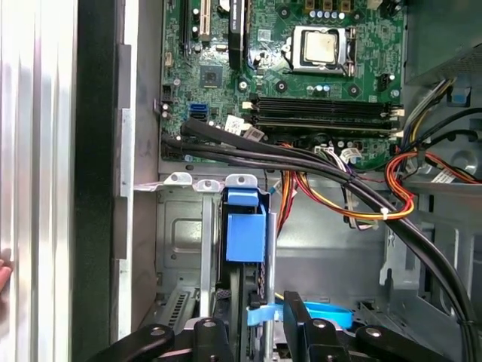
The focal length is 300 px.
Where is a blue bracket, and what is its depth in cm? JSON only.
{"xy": [246, 228], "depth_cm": 16.2}
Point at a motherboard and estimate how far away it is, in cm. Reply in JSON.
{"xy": [300, 73], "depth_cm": 30.0}
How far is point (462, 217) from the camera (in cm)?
22.0
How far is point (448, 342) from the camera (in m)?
0.232
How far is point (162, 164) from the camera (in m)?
0.302
